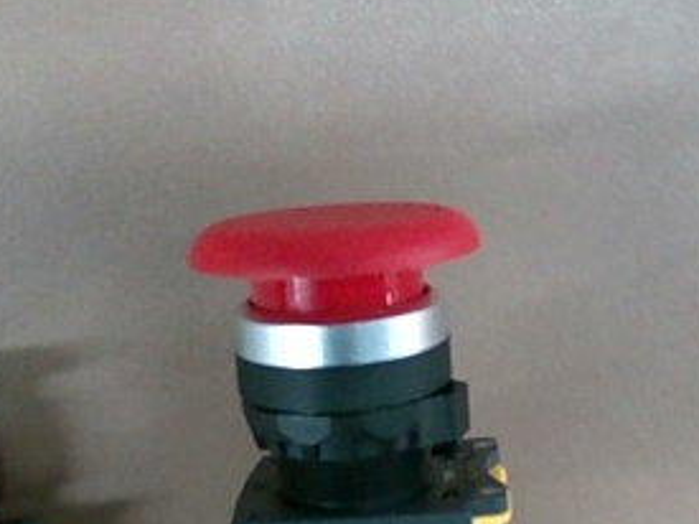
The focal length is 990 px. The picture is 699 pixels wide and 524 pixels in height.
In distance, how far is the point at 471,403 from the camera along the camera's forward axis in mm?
214

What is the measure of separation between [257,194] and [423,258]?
3.43 inches

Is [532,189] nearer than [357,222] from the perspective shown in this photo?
No

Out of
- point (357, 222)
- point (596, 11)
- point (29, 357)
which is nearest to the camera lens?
point (357, 222)

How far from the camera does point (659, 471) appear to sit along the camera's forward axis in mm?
214

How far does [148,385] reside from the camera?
0.712 feet

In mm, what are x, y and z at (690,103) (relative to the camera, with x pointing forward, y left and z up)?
(198, -70, 33)

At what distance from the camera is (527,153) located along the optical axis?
20.2 cm

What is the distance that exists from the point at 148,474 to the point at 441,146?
97mm

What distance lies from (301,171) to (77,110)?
0.154 ft

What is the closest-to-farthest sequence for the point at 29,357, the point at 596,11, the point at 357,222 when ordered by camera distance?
1. the point at 357,222
2. the point at 596,11
3. the point at 29,357

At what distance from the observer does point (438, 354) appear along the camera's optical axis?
0.13 meters

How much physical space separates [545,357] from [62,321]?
104 mm

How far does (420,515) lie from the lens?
5.04 inches

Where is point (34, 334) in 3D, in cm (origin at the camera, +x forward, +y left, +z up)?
(21.6, 6.7, -1.6)

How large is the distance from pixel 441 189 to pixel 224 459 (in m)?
0.08

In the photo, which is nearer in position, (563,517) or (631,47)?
(631,47)

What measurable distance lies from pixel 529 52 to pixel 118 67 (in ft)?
0.27

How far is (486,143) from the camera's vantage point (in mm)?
202

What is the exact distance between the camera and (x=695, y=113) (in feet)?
0.65

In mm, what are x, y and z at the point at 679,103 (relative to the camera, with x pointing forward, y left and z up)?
(198, -68, 33)

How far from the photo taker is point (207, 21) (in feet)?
0.66
